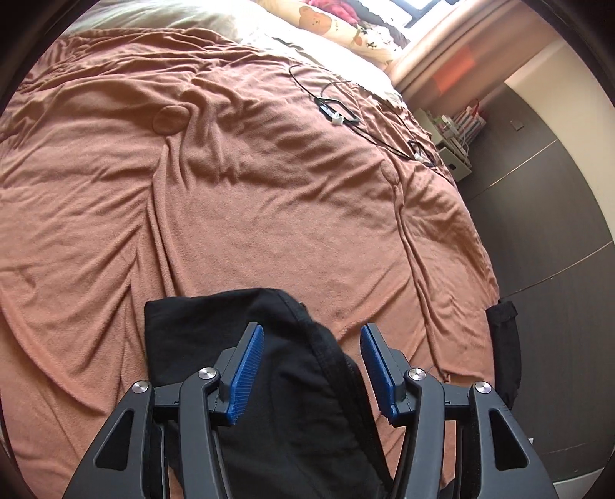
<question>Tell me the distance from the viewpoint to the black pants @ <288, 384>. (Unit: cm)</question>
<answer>16.7 centimeters</answer>
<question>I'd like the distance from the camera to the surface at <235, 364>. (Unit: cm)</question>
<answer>8.2 centimeters</answer>
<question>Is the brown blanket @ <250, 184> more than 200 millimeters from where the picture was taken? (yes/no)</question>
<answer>yes</answer>
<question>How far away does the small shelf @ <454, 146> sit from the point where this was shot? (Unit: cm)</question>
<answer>111.4 centimeters</answer>
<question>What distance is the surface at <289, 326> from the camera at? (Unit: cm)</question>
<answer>18.0 centimeters</answer>
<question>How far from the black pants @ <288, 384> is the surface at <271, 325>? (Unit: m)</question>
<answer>0.049 meters</answer>
